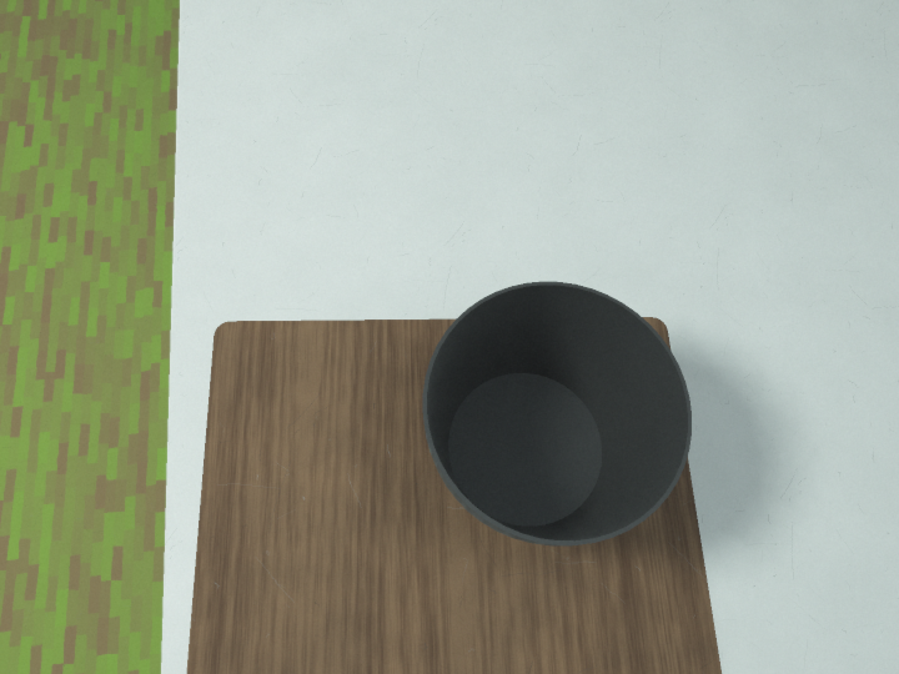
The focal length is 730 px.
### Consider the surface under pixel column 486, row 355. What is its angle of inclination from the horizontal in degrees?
77 degrees.

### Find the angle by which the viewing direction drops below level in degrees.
69 degrees.

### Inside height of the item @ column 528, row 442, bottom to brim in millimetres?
111mm.

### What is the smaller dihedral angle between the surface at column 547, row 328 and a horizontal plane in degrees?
79 degrees.

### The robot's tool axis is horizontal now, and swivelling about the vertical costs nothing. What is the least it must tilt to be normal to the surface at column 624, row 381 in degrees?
11 degrees.

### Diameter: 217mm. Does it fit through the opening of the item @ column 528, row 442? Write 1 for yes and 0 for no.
0

